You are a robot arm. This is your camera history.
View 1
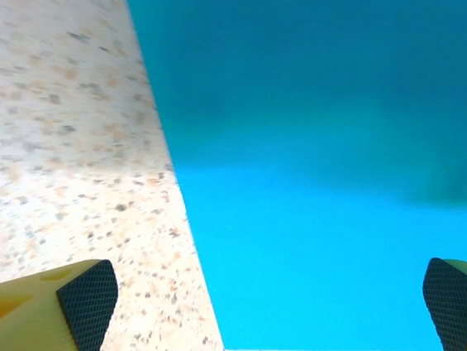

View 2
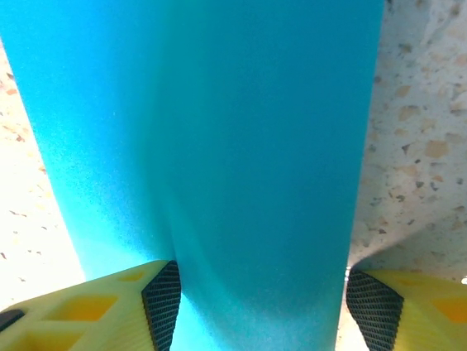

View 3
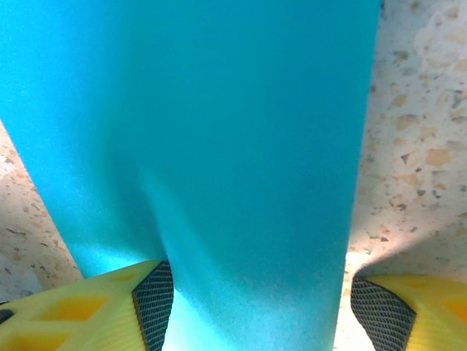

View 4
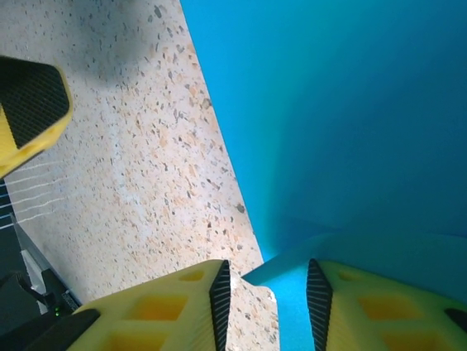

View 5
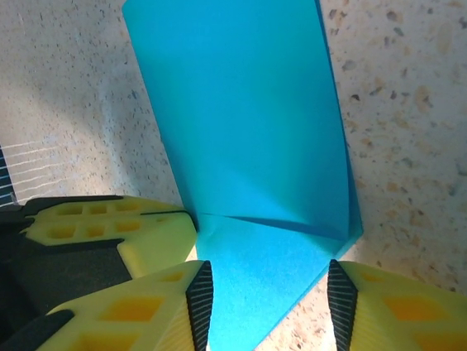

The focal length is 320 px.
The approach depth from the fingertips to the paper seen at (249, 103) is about 4 centimetres.
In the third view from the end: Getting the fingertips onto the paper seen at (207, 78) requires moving 1 centimetre to the left, 6 centimetres up and 1 centimetre back.
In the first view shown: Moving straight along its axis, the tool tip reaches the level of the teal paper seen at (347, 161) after 3 centimetres.
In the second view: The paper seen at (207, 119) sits 5 centimetres from the gripper's fingertips.
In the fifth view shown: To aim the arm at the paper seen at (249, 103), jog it 1 centimetre to the left and 4 centimetres up.
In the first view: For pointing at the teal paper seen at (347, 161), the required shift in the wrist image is up.
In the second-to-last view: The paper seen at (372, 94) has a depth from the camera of 7 centimetres.
